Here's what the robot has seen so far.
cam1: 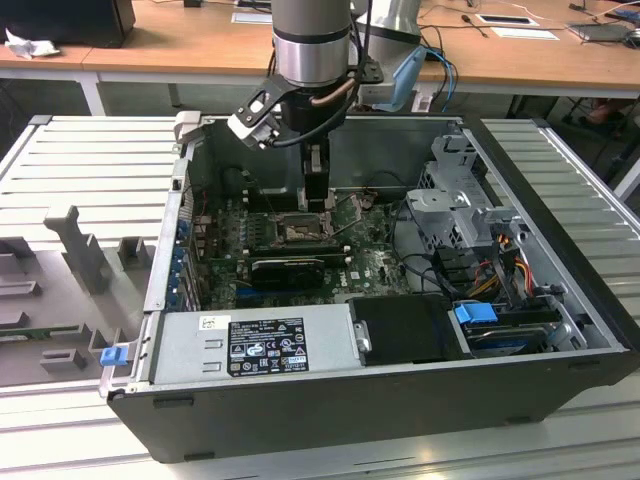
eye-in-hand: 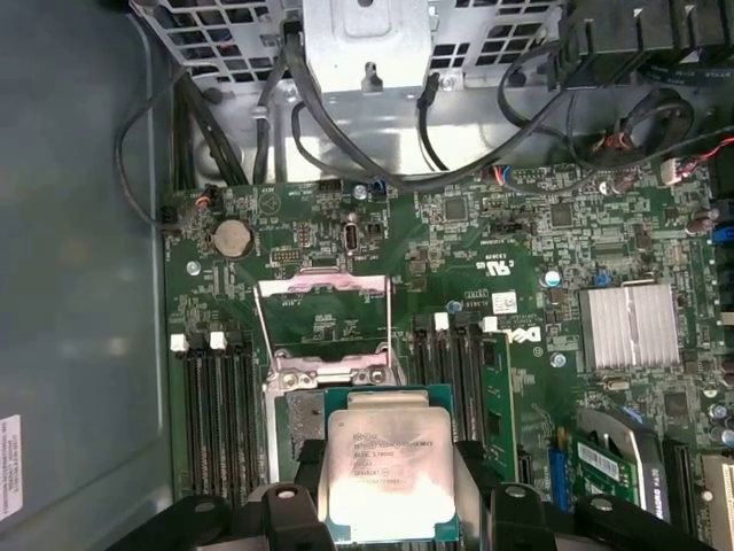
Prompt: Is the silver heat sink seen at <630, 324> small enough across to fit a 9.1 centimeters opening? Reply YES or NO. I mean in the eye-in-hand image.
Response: YES.

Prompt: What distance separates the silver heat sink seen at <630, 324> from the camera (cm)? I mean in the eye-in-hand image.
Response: 23 centimeters.

